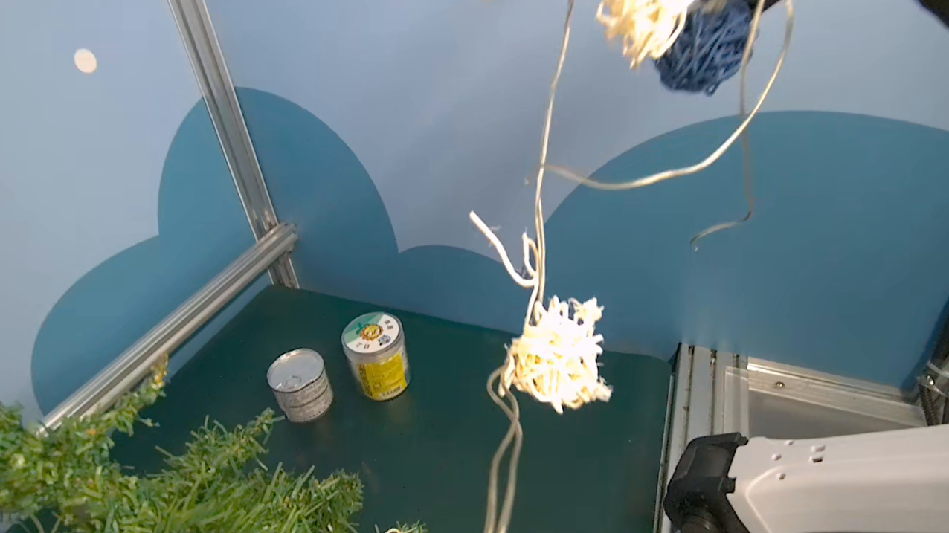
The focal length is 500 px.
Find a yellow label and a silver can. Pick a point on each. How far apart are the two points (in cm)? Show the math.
Yellow label: pixel (384, 375), depth ~ 67.0 cm
Silver can: pixel (299, 381), depth ~ 65.5 cm
Offset in the image plane ~ 10.8 cm
Depth offset = 67.0 - 65.5 = 1.5 cm
Straight-line distance = sqrt(offset in the image plane**2 + depth offset**2) = sqrt(10.8**2 + 1.5**2) = 10.9 cm
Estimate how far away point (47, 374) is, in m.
0.611
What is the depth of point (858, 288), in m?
0.599
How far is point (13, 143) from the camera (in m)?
0.536
